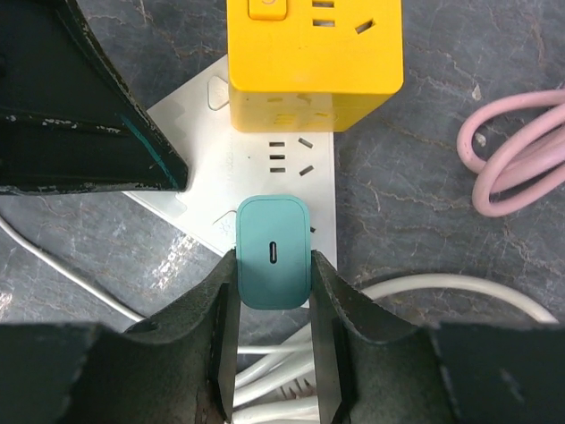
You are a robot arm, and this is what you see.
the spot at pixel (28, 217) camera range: 23 cm.
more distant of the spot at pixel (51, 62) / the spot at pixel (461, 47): The spot at pixel (461, 47).
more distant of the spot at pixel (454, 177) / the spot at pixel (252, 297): The spot at pixel (454, 177).
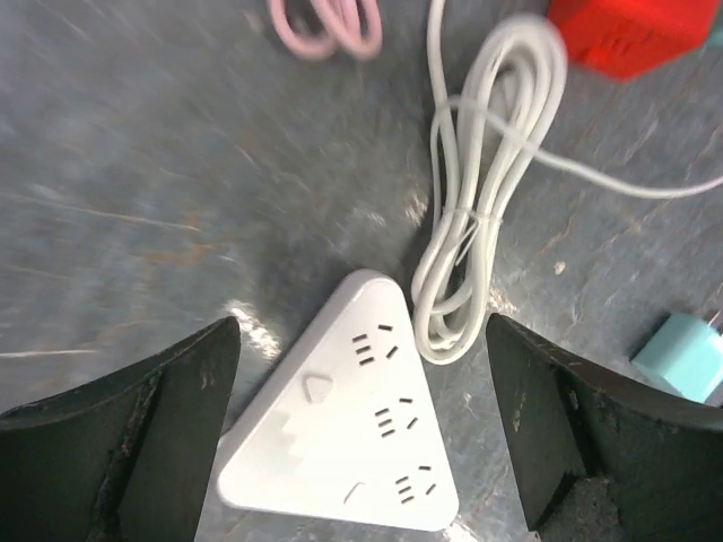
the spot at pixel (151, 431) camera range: 9 cm.
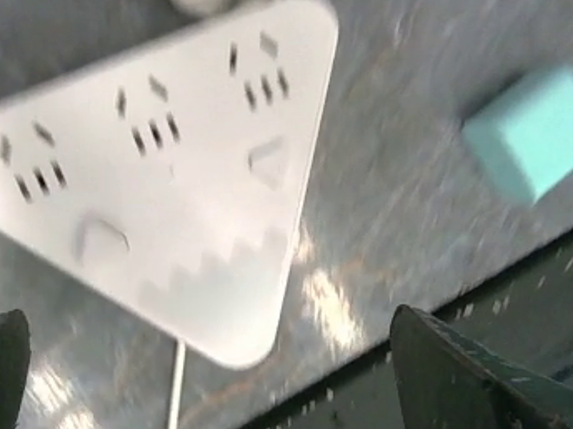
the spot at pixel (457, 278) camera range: 31 cm.
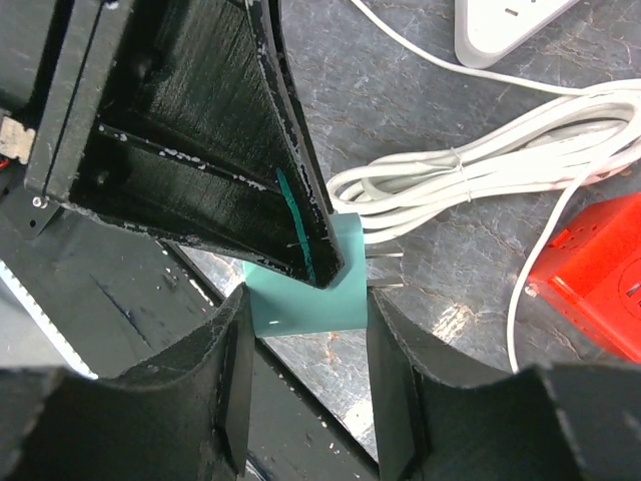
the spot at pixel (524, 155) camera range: 21 cm.
